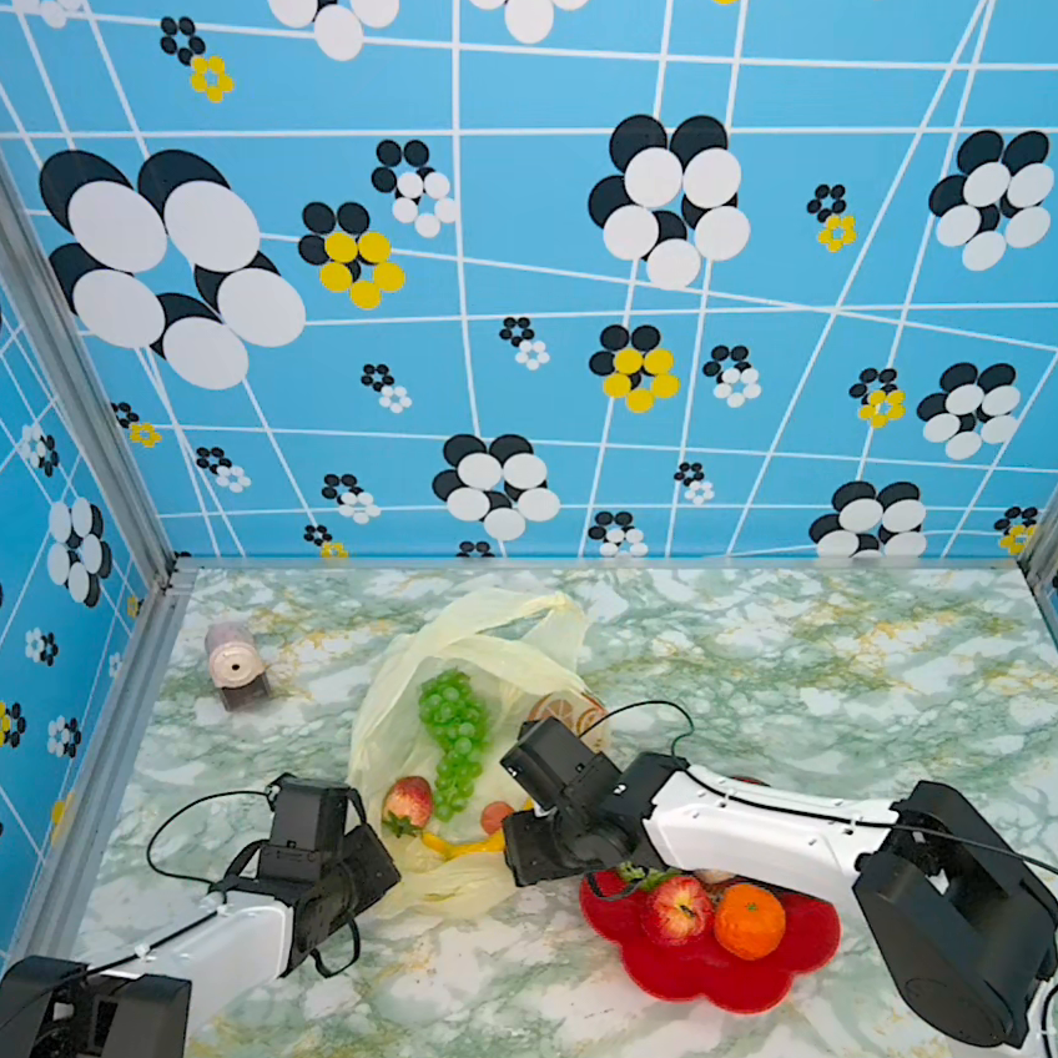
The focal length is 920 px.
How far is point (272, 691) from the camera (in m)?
1.090
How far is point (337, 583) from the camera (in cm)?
121.0
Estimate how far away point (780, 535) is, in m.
1.241
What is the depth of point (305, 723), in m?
1.071
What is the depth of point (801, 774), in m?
1.024
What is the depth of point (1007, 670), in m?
1.116
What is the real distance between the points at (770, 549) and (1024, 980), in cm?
81.2
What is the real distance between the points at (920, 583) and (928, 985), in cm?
78.3
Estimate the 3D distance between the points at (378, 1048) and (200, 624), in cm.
58.5
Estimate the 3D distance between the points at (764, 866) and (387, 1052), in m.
0.437
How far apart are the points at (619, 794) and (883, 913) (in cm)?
22.6
